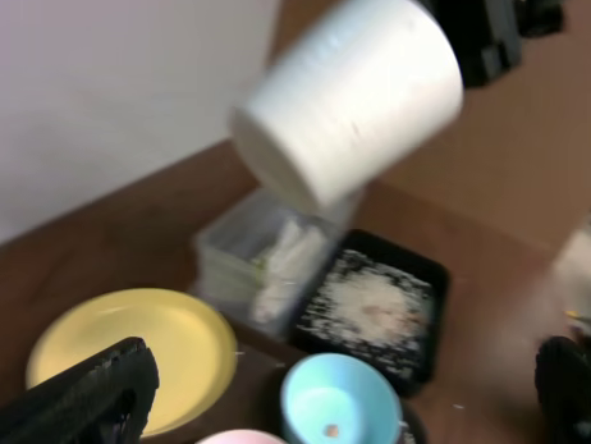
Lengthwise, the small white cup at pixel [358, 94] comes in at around 10.5 centimeters.
